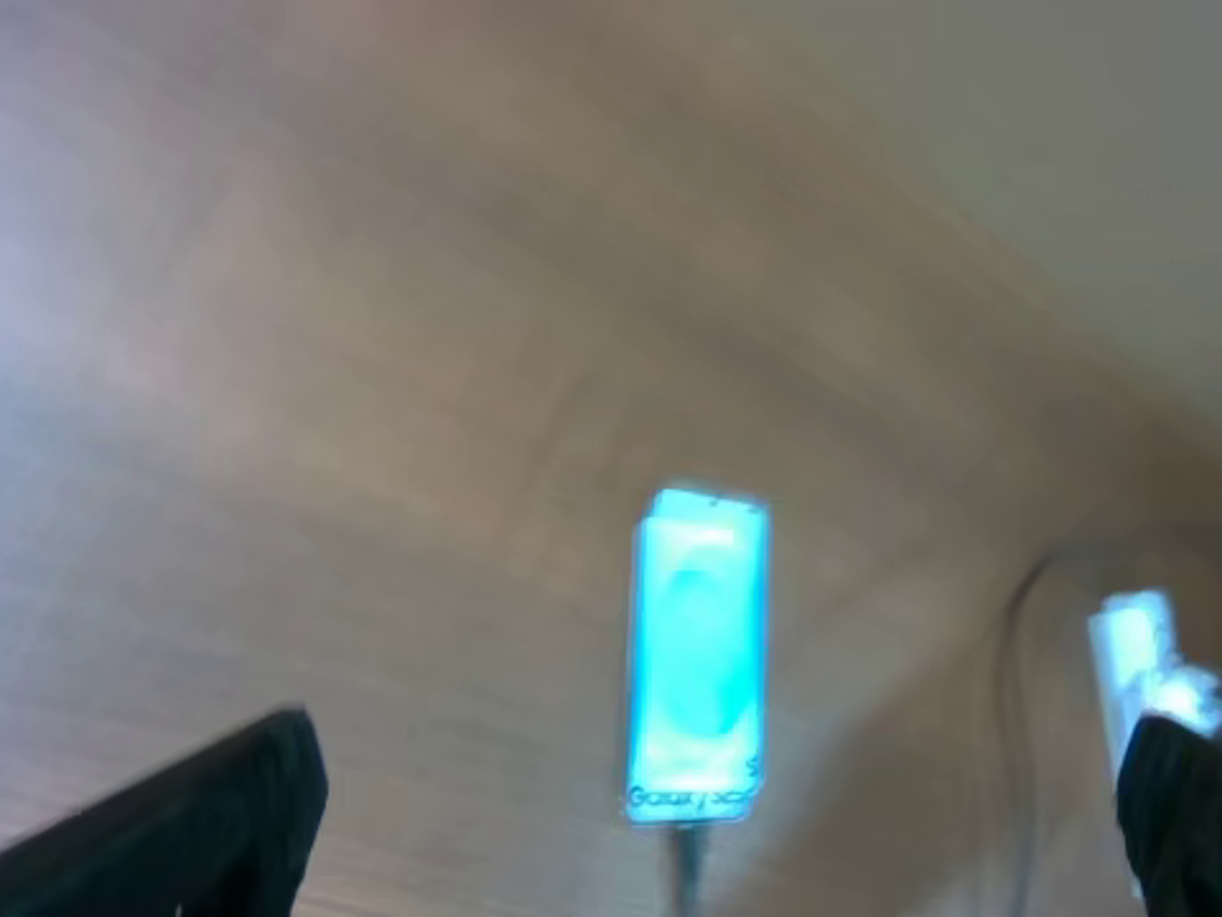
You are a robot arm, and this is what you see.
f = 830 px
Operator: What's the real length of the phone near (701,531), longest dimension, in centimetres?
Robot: 16.3 cm
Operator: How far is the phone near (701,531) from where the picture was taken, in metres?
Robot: 0.429 m
